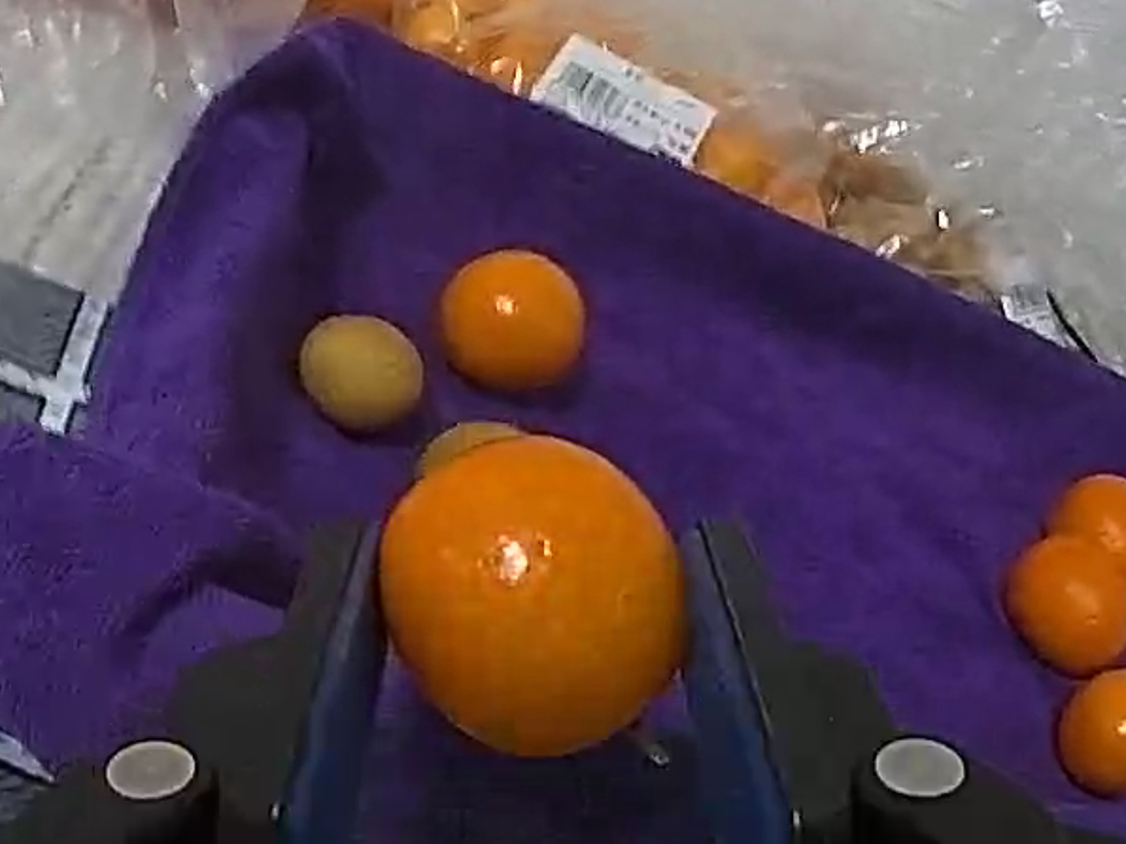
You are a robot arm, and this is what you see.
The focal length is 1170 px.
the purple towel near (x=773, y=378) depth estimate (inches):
13.3
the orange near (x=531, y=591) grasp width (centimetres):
2.8
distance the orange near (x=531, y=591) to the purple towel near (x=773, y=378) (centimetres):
24.6
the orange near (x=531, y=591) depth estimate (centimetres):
10.3
